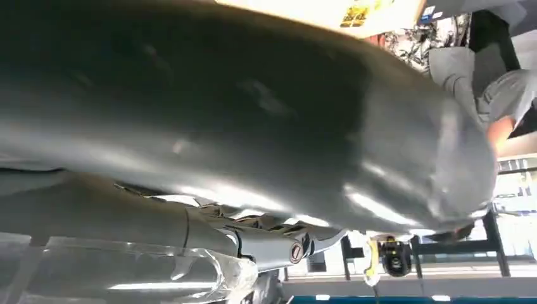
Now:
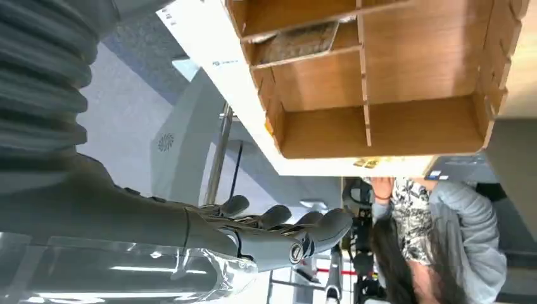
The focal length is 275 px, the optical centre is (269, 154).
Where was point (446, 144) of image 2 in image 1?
out of view
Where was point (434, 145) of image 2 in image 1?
out of view
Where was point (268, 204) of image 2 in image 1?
hidden
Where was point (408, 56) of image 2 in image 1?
out of view
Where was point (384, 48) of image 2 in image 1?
out of view
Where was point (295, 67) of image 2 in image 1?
out of view
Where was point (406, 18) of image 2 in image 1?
out of view
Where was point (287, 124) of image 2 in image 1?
out of view
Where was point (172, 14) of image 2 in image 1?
out of view
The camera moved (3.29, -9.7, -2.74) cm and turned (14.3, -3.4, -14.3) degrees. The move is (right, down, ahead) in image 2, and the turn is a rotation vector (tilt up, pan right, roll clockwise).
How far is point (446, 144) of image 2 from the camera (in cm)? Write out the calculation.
Same point in image 1: out of view, so can't triangulate
Depth by eye ≈ 24.9 cm
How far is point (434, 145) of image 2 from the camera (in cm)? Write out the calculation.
Same point in image 1: out of view, so can't triangulate
Depth by eye ≈ 25.3 cm
